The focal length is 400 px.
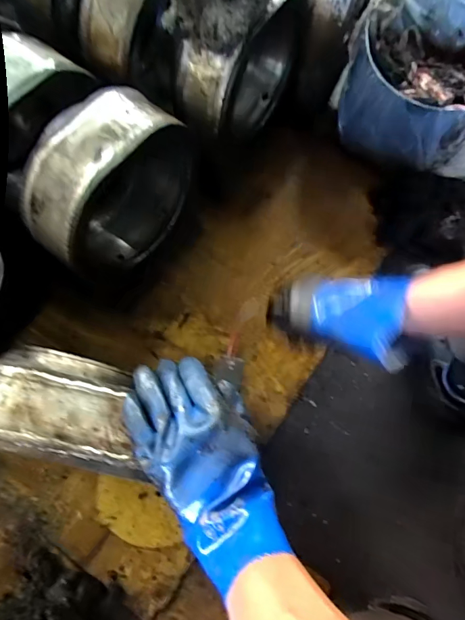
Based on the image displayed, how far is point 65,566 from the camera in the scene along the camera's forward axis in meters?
0.562

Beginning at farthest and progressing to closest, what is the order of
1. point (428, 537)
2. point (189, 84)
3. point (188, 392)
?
point (428, 537)
point (189, 84)
point (188, 392)

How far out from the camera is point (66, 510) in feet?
1.918

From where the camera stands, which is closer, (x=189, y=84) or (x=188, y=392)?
(x=188, y=392)

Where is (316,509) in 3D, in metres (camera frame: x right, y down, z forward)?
(0.126, 0.300, 0.602)

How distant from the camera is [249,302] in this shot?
69.5 centimetres

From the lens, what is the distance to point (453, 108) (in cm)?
62.7

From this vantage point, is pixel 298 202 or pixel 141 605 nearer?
pixel 141 605

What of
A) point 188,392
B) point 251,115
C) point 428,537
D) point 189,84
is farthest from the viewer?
point 251,115

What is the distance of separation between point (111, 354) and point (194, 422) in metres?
0.321

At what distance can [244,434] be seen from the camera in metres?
0.386

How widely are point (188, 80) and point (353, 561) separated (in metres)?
0.712

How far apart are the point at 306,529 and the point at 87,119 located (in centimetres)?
60.7

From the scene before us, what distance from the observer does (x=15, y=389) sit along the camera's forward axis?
408 millimetres

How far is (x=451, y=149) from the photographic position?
2.340 ft

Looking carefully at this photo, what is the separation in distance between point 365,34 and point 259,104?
20.5cm

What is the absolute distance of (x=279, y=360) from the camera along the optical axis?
664 millimetres

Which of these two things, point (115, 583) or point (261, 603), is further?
point (115, 583)

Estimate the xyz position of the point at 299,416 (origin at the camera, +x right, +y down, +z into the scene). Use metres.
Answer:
(0.107, 0.169, 0.637)

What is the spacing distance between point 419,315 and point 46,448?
384 millimetres

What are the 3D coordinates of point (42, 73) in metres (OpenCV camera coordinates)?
(-0.218, -0.273, 0.463)

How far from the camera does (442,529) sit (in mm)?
606

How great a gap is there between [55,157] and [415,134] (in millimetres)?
573
